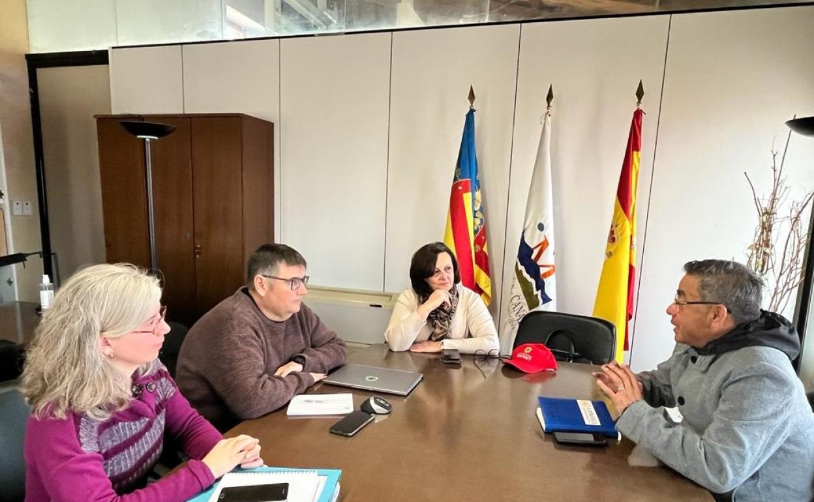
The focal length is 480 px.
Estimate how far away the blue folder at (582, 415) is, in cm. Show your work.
Edges: (536, 415), (613, 420)
Physical size across the view ≈ 24.9 cm
Size in the image = sqrt((613 - 536)^2 + (420 - 415)^2) = 77 px
Depth = focal length * physical size / size in the image = 480 * 24.9 / 77 = 155.2 cm
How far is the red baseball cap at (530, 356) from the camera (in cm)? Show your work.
Edges: (503, 360), (555, 357)
Physical size across the view ≈ 22.2 cm
Size in the image = sqrt((555 - 503)^2 + (360 - 357)^2) = 52 px
Depth = focal length * physical size / size in the image = 480 * 22.2 / 52 = 204.9 cm
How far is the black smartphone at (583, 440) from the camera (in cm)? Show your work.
Edges: (553, 438), (608, 440)
Physical size across the view ≈ 16.4 cm
Size in the image = sqrt((608 - 553)^2 + (440 - 438)^2) = 55 px
Depth = focal length * physical size / size in the image = 480 * 16.4 / 55 = 143.1 cm
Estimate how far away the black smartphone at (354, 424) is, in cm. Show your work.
Edges: (329, 432), (374, 416)
Physical size across the view ≈ 14.8 cm
Size in the image = sqrt((374 - 329)^2 + (432 - 416)^2) = 48 px
Depth = focal length * physical size / size in the image = 480 * 14.8 / 48 = 148.0 cm
